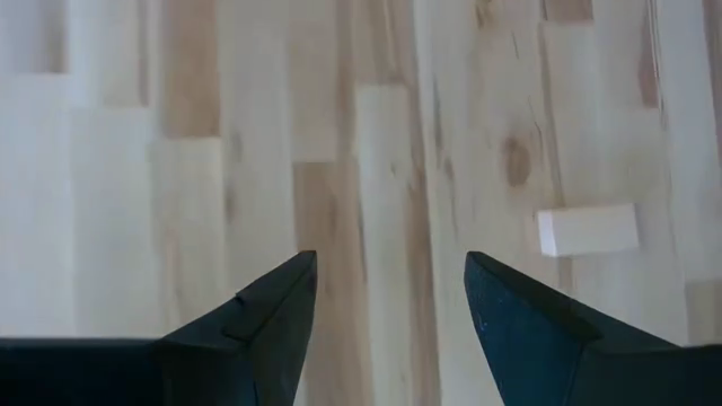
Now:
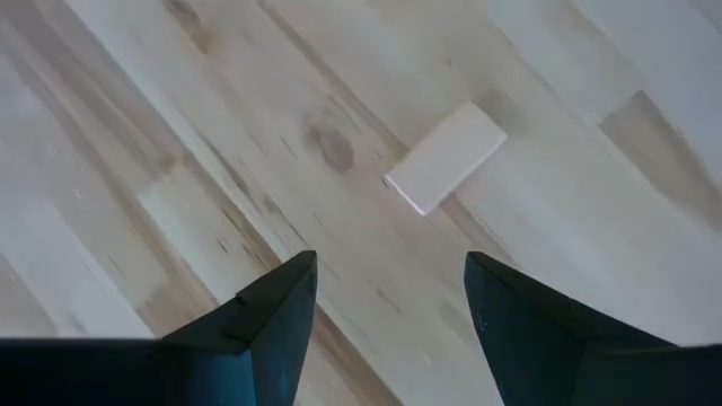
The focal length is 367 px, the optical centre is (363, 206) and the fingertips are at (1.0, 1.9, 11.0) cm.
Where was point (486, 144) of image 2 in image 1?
[620, 241]
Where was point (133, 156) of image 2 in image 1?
[374, 54]
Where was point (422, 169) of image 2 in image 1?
[566, 227]
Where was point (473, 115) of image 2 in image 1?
[622, 215]
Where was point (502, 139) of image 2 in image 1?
[633, 244]
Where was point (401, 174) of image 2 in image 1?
[549, 218]
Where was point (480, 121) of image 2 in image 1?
[625, 222]
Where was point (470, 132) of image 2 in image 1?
[613, 227]
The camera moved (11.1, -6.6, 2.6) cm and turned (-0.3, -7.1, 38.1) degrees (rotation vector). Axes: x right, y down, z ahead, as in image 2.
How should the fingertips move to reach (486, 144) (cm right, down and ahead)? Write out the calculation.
Same point in image 1: (620, 241)
Lens distortion: small
Without the rotation = (620, 241) rotated by (0.3, 7.1, -38.1) degrees = (653, 44)
Disparity in x = 653 − 486 = 167 px
Pixels from centre = 653 − 363 = 290 px
Depth = (focal length × move right − pixels from centre × move ahead) ÷ disparity = (367 × 11.1 − 290 × 2.6) ÷ 167 = (4073.7 − 754) ÷ 167 = 3319.7 ÷ 167 = 19.9 cm
Right of the camera = (x − centre x) × depth ÷ focal length = (486 − 363) × 19.9 ÷ 367 = 6.7 cm
Down from the camera = (y − centre y) × depth ÷ focal length = (144 − 206) × 19.9 ÷ 367 = -3.4 cm
From the fingertips = (right, down, depth) − fingertips = (6.7, -3.4, 19.9) − (1.0, 1.9, 11.0) = (5.7, -5.3, 8.9) cm
Would the fingertips close on that exact spot? no
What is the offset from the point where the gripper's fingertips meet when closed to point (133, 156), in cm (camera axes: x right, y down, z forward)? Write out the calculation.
Same point in image 1: (374, 54)
Lens distortion: small
Without the rotation = (374, 54) rotated by (0.3, 7.1, -38.1) degrees = (320, 64)
Disparity in x = 320 − 133 = 187 px
Pixels from centre = 320 − 363 = -43 px
Depth = (focal length × move right − pixels from centre × move ahead) ÷ disparity = (367 × 11.1 − (-43) × 2.6) ÷ 187 = (4073.7 − (-111.8)) ÷ 187 = 4185.5 ÷ 187 = 22.4 cm
Right of the camera ≈ -14.2 cm
Down from the camera ≈ -3.1 cm
From the fingertips = (right, down, depth) − fingertips = (-14.2, -3.1, 22.4) − (1.0, 1.9, 11.0) = (-15.2, -5.0, 11.4) cm
Would the fingertips close on that exact spot? no
